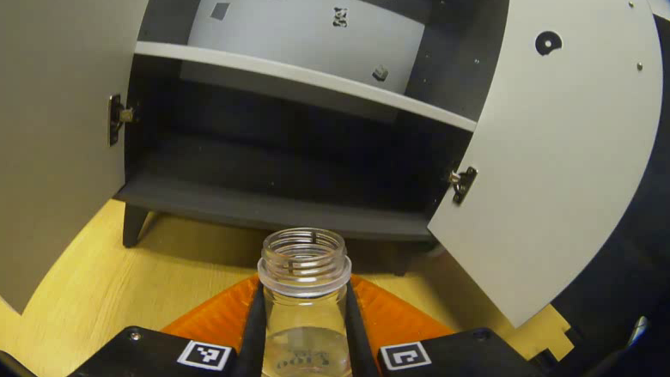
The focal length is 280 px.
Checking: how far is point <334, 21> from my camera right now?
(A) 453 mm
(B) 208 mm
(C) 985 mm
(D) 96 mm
(A)
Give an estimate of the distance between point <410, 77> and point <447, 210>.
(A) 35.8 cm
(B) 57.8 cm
(A)
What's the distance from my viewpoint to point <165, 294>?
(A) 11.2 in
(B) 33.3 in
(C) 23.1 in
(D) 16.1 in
(A)
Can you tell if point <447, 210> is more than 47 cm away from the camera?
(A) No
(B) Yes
(A)
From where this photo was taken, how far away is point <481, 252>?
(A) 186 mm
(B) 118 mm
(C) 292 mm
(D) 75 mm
(C)
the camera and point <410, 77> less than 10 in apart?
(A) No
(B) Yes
(A)
